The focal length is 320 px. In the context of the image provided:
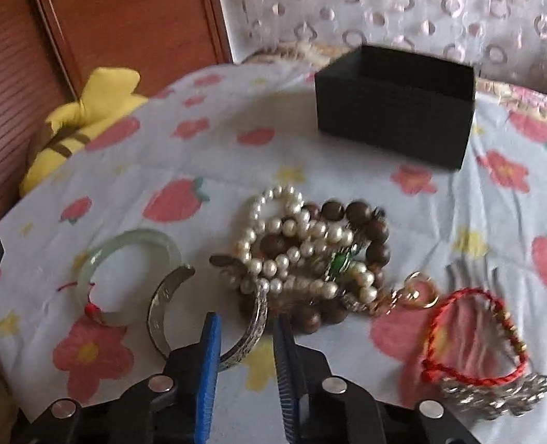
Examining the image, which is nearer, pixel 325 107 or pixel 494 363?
pixel 494 363

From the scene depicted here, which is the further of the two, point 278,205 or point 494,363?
point 278,205

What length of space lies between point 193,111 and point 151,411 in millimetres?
341

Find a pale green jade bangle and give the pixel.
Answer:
(130,277)

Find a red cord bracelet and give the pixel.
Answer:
(477,336)

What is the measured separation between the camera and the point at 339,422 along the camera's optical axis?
0.065 metres

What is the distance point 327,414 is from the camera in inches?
2.68

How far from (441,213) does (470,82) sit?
0.567 ft

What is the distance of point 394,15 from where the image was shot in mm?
1552

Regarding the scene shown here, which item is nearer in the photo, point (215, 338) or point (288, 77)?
point (215, 338)

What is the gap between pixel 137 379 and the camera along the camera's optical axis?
0.433 feet

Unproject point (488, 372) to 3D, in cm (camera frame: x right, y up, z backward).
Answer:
(10.5, -6.8, -11.4)

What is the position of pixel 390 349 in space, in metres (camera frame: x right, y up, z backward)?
(0.055, -0.058, -0.132)

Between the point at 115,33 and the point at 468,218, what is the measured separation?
0.987m

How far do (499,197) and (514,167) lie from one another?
0.057m

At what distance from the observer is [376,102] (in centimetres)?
21.8

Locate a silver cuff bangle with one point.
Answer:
(249, 331)

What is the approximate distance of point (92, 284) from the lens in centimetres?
17.8

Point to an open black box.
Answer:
(394, 114)

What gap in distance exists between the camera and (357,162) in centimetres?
23.5

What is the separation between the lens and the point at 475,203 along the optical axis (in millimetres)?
193
